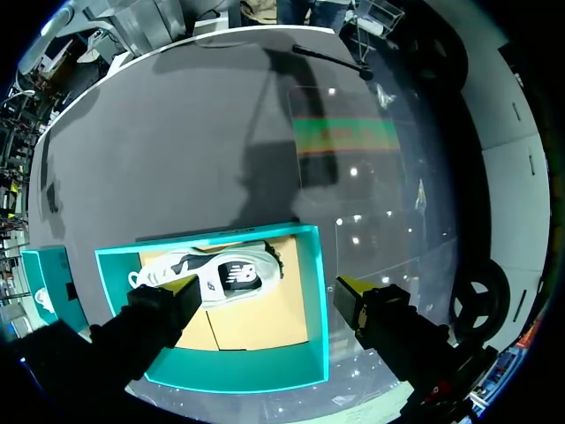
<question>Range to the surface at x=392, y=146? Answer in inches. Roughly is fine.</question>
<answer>16 in</answer>
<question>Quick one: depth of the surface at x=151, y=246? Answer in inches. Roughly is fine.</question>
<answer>8 in</answer>
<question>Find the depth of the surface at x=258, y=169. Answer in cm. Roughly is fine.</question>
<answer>37 cm</answer>
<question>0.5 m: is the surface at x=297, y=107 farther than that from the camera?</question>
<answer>no</answer>
